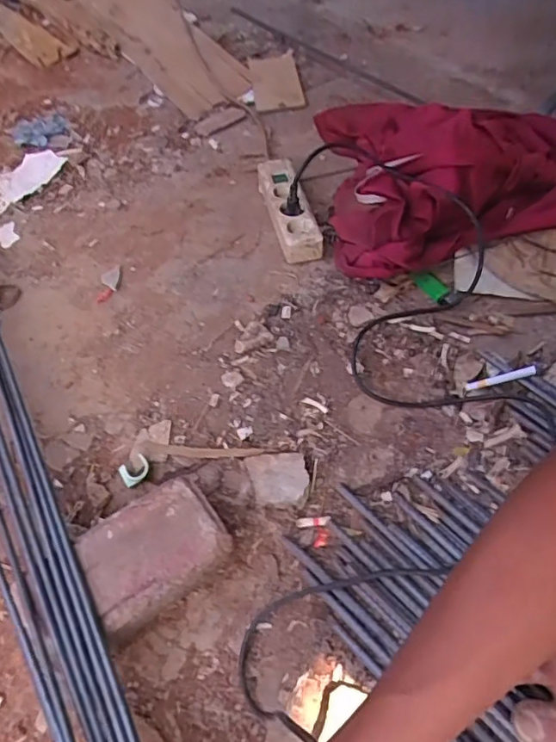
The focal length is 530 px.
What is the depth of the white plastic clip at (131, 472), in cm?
62.2
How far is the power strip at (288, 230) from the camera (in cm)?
83.8
